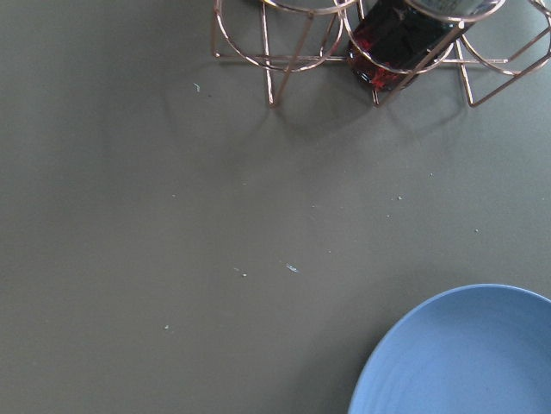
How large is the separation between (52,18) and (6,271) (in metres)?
0.188

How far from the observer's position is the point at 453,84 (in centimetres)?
35.2

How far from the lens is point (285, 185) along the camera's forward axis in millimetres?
306

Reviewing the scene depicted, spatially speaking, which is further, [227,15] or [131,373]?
[227,15]

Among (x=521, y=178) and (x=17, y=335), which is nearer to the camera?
(x=17, y=335)

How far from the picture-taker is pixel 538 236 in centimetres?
33.6

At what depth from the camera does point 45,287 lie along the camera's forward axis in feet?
0.859

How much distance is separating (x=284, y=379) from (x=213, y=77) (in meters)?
0.230

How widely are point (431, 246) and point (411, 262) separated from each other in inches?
0.90

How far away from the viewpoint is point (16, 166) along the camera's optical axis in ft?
0.899

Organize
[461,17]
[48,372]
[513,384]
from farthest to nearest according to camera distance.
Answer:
[513,384], [48,372], [461,17]

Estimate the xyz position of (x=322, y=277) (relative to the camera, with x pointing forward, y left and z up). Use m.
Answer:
(0.297, -0.034, -0.050)

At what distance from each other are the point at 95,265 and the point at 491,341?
11.56 inches

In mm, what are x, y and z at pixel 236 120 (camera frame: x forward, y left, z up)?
(310, 31, 69)

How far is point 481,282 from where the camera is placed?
31.9 centimetres

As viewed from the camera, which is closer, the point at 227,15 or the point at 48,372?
the point at 48,372

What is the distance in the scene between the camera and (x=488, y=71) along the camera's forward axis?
0.361 meters

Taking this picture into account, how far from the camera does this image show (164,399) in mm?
261

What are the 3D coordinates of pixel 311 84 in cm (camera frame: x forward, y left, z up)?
(32.7, -2.9, 10.1)

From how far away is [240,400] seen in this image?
0.269 m

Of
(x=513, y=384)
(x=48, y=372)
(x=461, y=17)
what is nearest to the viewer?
(x=461, y=17)

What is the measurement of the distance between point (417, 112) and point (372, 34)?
87 millimetres

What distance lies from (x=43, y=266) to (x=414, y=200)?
275 mm
